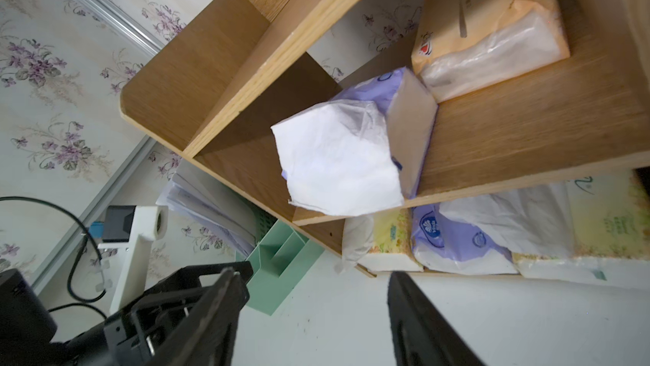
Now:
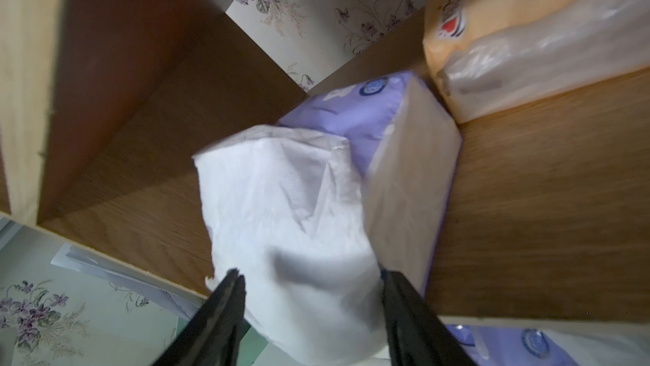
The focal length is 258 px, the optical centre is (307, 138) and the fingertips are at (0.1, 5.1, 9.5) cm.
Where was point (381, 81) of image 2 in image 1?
[389, 73]
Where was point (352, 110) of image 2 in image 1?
[374, 88]
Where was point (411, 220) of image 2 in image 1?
[409, 141]
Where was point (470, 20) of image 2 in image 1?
[433, 47]
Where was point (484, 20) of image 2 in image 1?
[439, 48]
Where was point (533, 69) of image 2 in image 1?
[463, 75]
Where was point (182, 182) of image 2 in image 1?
[259, 142]
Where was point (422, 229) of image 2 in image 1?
[415, 149]
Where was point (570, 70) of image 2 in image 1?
[482, 76]
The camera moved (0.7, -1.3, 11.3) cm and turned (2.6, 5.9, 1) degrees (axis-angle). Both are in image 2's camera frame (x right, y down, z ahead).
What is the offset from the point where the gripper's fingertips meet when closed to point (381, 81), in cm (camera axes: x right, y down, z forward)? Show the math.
Match in image 1: (389, 73)
Lens distortion: small, but non-square pixels can throw off triangulation
Estimated depth ≈ 13.6 cm
Right of the camera ≈ 3.9 cm
Down from the camera ≈ -2.8 cm
From the fingertips = (right, down, depth) - fingertips = (3.9, -2.8, 13.6) - (0.1, 5.1, 9.5) = (3.8, -7.9, 4.1) cm
Between the fingers? no
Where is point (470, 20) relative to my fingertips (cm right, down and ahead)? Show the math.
Match in image 1: (433, 47)
Lens distortion: small
Without the rotation = (433, 47) rotated by (-2.6, -5.9, -1) degrees = (399, 62)
Disparity in x = 399 - 470 = -71 px
Pixels from centre = 399 - 307 = 92 px
Depth = (focal length * move right - pixels from centre * move ahead) / disparity = (258 * 0.7 - 92 * 11.3) / (-71) = (180.6 - 1039.6) / (-71) = -859 / (-71) = 12.1 cm
Right of the camera ≈ 7.7 cm
Down from the camera ≈ -5.2 cm
From the fingertips = (right, down, depth) - fingertips = (7.7, -5.2, 12.1) - (0.1, 5.1, 9.5) = (7.6, -10.3, 2.6) cm
Between the fingers? no
